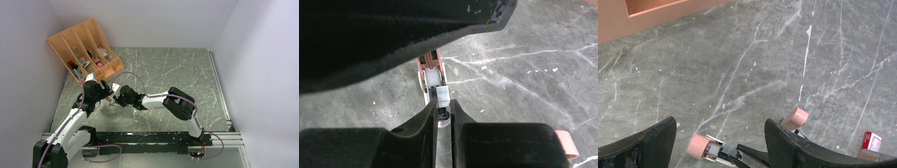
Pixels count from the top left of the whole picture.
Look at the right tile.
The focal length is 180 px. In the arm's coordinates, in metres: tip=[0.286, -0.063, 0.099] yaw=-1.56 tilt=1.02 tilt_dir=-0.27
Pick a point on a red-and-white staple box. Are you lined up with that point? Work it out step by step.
Red-and-white staple box: at (871, 141)
Spot straight below the gripper: (693, 116)
Error right in the image ~ 0.369 m
Error up in the image ~ -0.050 m
Image right, in the arm's axes = (cos(yaw), sin(yaw)) = (cos(-1.56), sin(-1.56)) = (0.011, -1.000)
Image up, in the arm's axes = (-sin(yaw), cos(yaw)) = (1.000, 0.011)
Move = error right * image right + error up * image up = 0.369 * (0.011, -1.000) + (-0.050) * (1.000, 0.011) = (-0.046, -0.370) m
Goal = tip + move = (0.286, -0.063) + (-0.046, -0.370) = (0.240, -0.433) m
Length of the move = sqrt((-0.046)**2 + (-0.370)**2) = 0.373 m
Lined up (within 0.02 m)? 0.373 >= 0.02, so no
